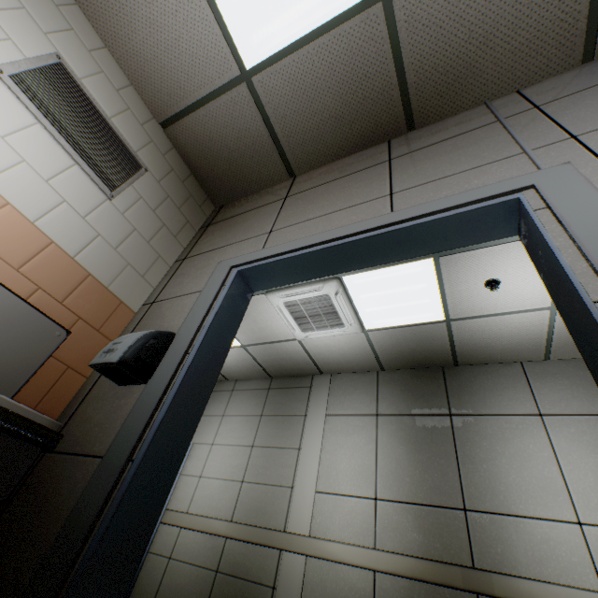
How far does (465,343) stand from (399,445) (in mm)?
1531

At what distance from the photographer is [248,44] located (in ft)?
6.69

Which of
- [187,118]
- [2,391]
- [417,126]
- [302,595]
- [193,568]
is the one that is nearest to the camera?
[2,391]

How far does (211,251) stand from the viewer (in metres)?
2.26

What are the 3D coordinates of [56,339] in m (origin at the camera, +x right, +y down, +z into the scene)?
(-1.31, 0.22, 1.62)

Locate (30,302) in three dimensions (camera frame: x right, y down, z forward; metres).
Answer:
(-1.39, 0.02, 1.55)

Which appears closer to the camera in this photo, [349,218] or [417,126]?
[349,218]

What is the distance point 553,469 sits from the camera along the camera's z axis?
301 centimetres

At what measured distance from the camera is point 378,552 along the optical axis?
3.10 m

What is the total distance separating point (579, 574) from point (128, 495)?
12.0 ft

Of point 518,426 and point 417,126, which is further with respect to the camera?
point 518,426

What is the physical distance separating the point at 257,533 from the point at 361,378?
242cm

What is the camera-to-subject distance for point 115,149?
212cm

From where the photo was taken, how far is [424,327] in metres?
3.71

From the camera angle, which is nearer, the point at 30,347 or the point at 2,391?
the point at 2,391

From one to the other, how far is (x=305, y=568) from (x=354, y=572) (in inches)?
22.1

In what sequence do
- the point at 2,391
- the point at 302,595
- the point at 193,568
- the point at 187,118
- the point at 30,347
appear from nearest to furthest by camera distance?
the point at 2,391, the point at 30,347, the point at 187,118, the point at 302,595, the point at 193,568

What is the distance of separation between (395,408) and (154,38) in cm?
455

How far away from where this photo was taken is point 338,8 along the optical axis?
72.1 inches

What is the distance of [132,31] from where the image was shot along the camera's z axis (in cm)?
211

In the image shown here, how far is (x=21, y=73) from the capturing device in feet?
5.52

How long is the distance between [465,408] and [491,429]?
33 cm

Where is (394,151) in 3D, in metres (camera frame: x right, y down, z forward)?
(0.67, -1.03, 2.10)
